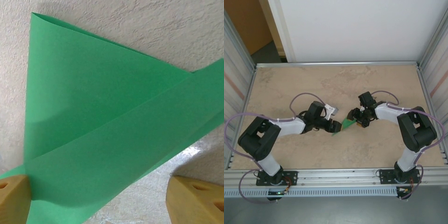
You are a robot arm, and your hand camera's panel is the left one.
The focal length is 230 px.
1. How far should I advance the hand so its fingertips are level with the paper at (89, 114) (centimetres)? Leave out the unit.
1.2
